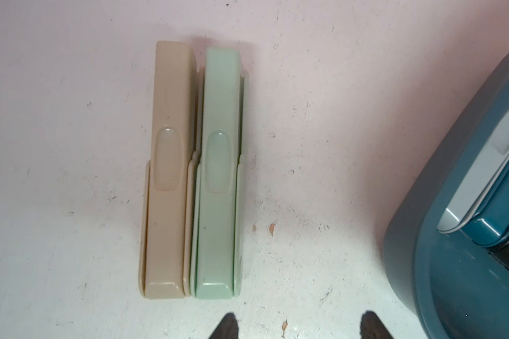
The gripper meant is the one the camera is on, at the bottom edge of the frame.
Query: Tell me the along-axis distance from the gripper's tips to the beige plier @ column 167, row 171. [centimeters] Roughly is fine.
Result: 7
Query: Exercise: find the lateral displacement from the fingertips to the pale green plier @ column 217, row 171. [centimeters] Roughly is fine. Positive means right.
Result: -4
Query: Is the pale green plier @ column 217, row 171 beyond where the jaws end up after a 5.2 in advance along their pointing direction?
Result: no
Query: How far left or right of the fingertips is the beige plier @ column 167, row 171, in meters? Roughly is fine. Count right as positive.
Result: -0.07
